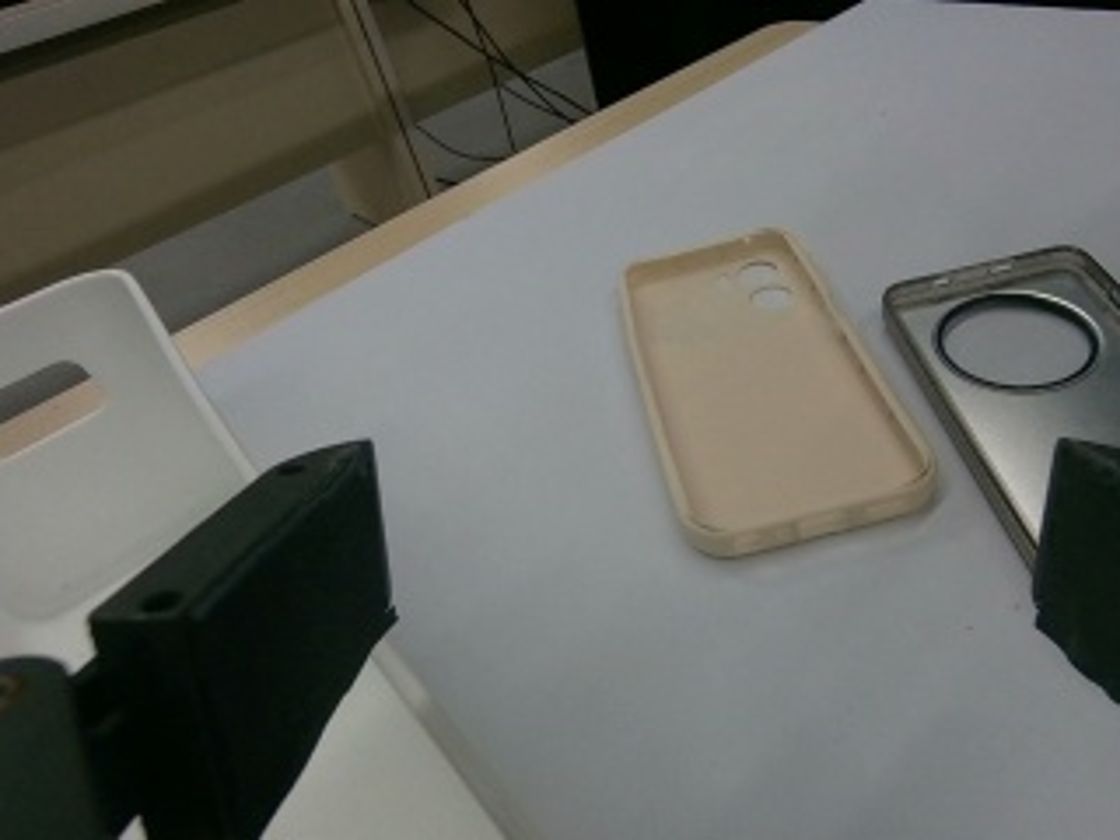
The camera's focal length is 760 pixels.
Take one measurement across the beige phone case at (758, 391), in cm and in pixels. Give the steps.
True size: about 8.3 cm
Edge pixels: (653, 419), (869, 362)
Size in the image = sqrt((869 - 653)^2 + (419 - 362)^2) = 223 px
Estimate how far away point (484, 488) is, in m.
0.271
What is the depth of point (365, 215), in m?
2.070
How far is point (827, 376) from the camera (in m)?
0.283
